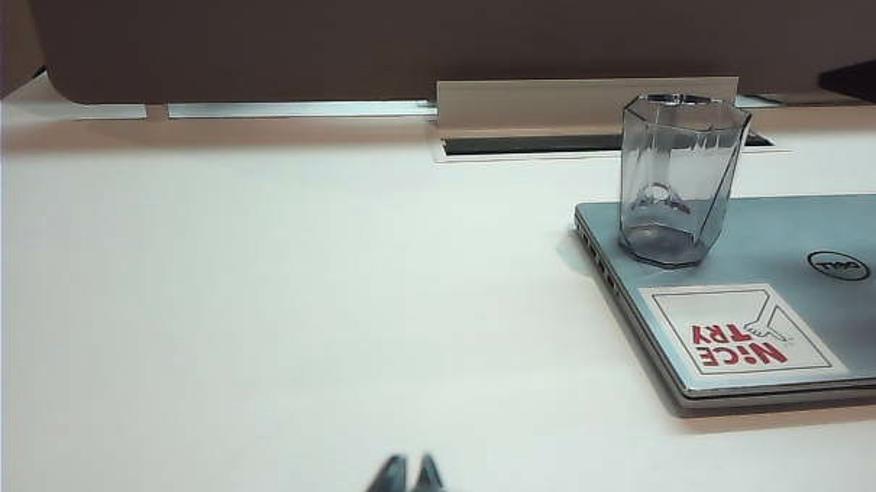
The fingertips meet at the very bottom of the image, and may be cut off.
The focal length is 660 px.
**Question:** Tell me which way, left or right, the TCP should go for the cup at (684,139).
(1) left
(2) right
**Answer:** 2

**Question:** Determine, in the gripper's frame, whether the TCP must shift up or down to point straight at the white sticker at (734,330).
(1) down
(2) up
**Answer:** 1

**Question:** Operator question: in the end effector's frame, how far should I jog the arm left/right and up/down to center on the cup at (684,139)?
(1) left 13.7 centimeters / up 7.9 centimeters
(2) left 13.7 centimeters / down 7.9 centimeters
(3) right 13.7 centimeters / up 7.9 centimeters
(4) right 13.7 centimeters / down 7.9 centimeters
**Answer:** 4

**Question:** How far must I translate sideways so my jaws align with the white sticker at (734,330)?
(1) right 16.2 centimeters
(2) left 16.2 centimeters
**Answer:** 1

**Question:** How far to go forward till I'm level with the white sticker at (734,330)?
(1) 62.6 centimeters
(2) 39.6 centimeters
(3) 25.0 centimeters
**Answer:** 3

